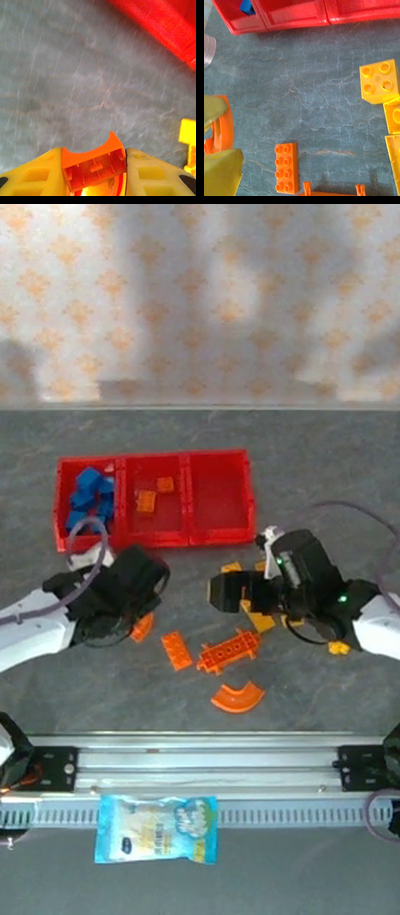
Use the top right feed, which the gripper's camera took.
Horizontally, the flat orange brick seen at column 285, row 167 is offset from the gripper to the left.
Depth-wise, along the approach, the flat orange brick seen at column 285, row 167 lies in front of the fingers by 3.3 inches.
